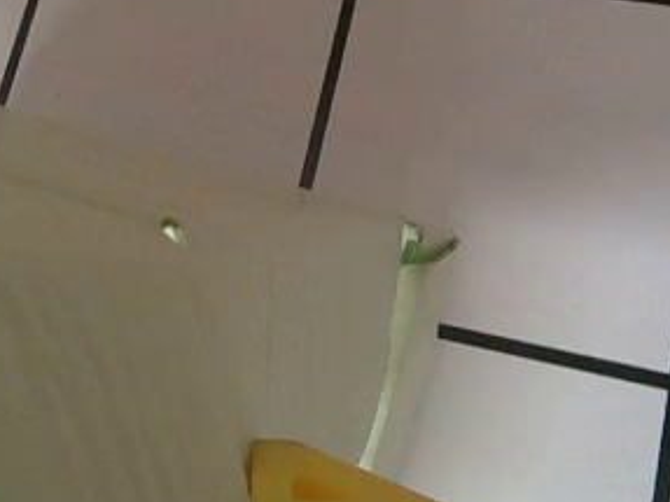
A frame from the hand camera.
### Depth estimate for the surface at (183, 152), please.
[A] 179 millimeters
[B] 262 millimeters
[B] 262 millimeters

### i need the depth for the surface at (412, 122)
[A] 255 millimeters
[B] 398 millimeters
[A] 255 millimeters

### In terms of depth, which comes first from the camera: the surface at (129, 304) or the surface at (316, 82)?
[A] the surface at (316, 82)
[B] the surface at (129, 304)
[B] the surface at (129, 304)

### In this picture, how far from the camera is the surface at (605, 269)?
[A] 1341 millimeters
[B] 242 millimeters
[C] 429 millimeters
[D] 758 millimeters
[B] 242 millimeters

### Is the surface at (645, 12) less than 100 millimeters out from the lens?
[A] No
[B] Yes
[A] No

### Looking at this photo, what's the depth of the surface at (570, 435)?
[A] 156 millimeters
[B] 103 millimeters
[C] 358 millimeters
[D] 236 millimeters
[D] 236 millimeters

### In the actual world, the surface at (570, 435) is how far from the surface at (605, 269)?
[A] 42 millimeters
[B] 82 millimeters
[A] 42 millimeters

